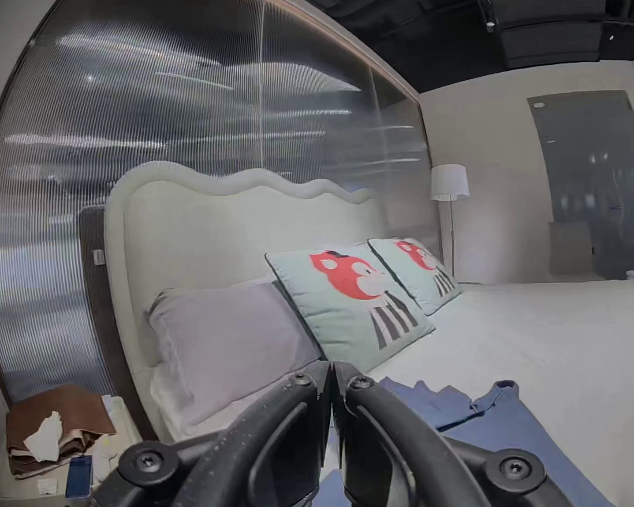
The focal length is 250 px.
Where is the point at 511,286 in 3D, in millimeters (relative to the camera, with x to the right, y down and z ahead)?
(1017, 170, 1047)

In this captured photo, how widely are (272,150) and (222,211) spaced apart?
0.430 meters

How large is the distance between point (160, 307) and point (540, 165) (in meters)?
3.299

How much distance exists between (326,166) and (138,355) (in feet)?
4.127

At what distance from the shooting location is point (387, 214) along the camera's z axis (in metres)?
1.698

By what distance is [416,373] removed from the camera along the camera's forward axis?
0.494 meters

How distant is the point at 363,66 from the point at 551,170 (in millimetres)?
2256

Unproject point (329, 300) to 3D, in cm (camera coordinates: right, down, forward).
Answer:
(2.9, 11.5, 61.2)

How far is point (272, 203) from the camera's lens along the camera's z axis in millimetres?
1031

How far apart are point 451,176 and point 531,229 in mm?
1183

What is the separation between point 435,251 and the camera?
2.570 metres

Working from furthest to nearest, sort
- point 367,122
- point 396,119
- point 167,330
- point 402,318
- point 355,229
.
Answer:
point 396,119, point 367,122, point 355,229, point 402,318, point 167,330

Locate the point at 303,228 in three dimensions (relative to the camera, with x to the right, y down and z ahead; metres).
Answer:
(-0.063, -0.111, 1.116)

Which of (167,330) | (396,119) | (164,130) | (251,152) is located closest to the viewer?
(167,330)

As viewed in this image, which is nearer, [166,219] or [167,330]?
[167,330]

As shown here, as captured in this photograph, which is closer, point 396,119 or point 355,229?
point 355,229

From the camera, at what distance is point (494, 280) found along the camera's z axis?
92.49 inches

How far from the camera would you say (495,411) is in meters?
0.290

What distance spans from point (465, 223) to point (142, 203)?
2.959 m

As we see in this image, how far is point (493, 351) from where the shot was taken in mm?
496

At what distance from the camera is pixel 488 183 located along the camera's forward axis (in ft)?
7.655

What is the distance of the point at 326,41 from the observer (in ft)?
5.026
